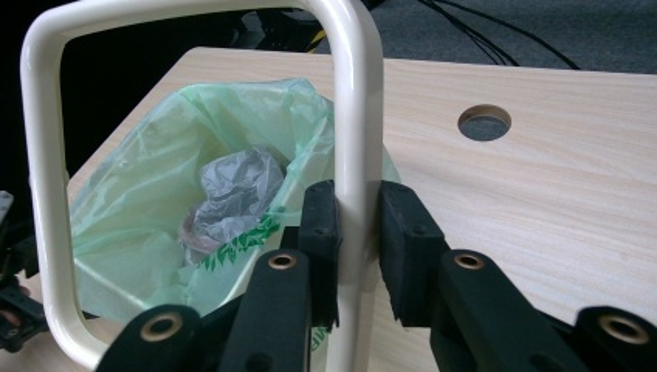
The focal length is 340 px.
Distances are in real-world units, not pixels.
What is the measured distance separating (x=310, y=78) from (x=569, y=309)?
1.265ft

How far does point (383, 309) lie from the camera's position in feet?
0.902

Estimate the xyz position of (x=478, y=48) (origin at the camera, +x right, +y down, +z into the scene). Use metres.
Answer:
(0.568, -0.518, 1.268)

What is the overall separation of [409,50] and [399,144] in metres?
1.178

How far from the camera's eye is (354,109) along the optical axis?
0.089 metres

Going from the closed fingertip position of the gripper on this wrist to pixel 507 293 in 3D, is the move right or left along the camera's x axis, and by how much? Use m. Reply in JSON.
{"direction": "right", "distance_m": 0.023}

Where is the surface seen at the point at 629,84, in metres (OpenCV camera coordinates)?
(0.283, -0.095, 0.313)

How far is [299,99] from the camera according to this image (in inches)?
8.71

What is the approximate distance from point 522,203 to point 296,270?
10.97 inches

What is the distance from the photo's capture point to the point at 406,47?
1398 mm

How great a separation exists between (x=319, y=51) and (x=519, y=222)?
146.4 cm

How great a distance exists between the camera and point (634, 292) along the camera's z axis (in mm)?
230

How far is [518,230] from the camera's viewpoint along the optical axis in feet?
0.902

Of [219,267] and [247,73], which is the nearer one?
[219,267]

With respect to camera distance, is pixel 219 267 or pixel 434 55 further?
pixel 434 55

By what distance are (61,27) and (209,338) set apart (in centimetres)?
14.7

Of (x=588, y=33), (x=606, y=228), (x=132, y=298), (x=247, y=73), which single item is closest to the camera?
(x=132, y=298)

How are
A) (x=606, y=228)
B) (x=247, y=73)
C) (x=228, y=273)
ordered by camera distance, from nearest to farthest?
(x=228, y=273), (x=606, y=228), (x=247, y=73)

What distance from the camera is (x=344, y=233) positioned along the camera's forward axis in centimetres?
9.3

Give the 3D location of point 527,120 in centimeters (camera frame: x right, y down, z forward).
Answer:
(19.5, -6.4, 32.7)

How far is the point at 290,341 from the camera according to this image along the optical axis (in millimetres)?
50

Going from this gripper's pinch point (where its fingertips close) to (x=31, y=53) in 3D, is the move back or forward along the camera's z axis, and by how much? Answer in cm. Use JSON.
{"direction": "forward", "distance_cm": 2.5}

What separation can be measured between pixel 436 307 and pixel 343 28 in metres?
0.071

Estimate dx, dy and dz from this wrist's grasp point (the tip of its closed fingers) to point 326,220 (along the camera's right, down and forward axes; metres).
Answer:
(-0.009, 0.002, -0.034)

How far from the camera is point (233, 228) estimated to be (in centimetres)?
24.0

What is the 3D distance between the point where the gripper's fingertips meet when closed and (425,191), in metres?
0.225

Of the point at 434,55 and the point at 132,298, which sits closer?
the point at 132,298
